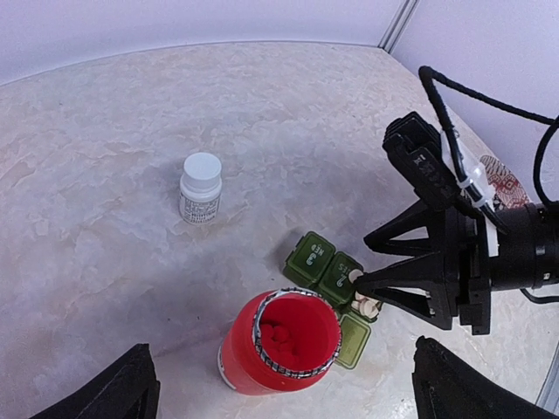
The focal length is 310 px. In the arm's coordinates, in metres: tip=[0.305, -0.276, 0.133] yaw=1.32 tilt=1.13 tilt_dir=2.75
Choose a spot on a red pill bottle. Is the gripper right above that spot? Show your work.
Red pill bottle: pixel (251, 373)
Going straight down, the gripper lands at: (262, 373)
Gap right in the picture ≈ -0.003 m
Gap up in the picture ≈ 0.001 m
Picture right, in the arm's axes = (cos(yaw), sin(yaw)) = (cos(1.32), sin(1.32)) = (0.248, 0.969)
Picture up, in the arm's axes = (-sin(yaw), cos(yaw)) = (-0.969, 0.248)
Move = gap right × picture right + gap up × picture up = -0.003 × (0.248, 0.969) + 0.001 × (-0.969, 0.248) = (-0.002, -0.003) m
Target = tip + move = (0.305, -0.276) + (-0.002, -0.003) = (0.303, -0.279) m
Length of the move = √((-0.002)² + (-0.003)²) = 0.004 m
Lined up (within 0.02 m)? 0.004 < 0.02, so yes
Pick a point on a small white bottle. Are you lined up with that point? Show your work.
Small white bottle: pixel (201, 179)
Going straight down, the gripper lands at: (262, 373)
Gap right in the picture ≈ -0.039 m
Gap up in the picture ≈ 0.133 m
Picture right, in the arm's axes = (cos(yaw), sin(yaw)) = (cos(1.32), sin(1.32)) = (0.248, 0.969)
Picture up, in the arm's axes = (-sin(yaw), cos(yaw)) = (-0.969, 0.248)
Move = gap right × picture right + gap up × picture up = -0.039 × (0.248, 0.969) + 0.133 × (-0.969, 0.248) = (-0.139, -0.005) m
Target = tip + move = (0.305, -0.276) + (-0.139, -0.005) = (0.166, -0.281) m
Length of the move = √((-0.139)² + (-0.005)²) = 0.139 m
Lined up (within 0.02 m)? 0.139 ≥ 0.02, so no
